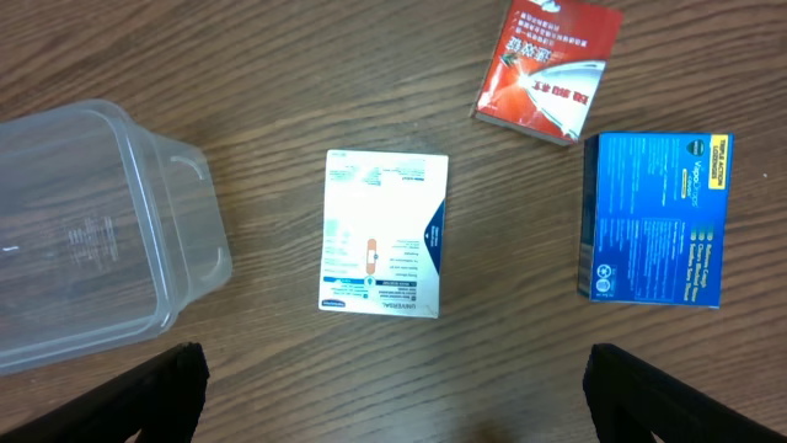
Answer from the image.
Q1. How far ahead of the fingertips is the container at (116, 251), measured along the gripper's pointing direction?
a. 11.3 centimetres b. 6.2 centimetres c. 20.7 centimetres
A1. c

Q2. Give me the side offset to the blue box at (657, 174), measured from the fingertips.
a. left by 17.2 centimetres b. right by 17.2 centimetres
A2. b

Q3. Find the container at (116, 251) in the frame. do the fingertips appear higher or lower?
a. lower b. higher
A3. a

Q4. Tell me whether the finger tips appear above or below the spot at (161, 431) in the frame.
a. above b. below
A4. a

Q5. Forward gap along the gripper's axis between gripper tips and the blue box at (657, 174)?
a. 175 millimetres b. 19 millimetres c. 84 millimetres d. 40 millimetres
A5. a

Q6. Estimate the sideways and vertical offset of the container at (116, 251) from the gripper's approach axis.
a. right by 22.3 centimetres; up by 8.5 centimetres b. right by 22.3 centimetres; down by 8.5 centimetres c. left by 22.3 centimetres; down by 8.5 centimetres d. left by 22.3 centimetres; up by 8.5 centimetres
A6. c

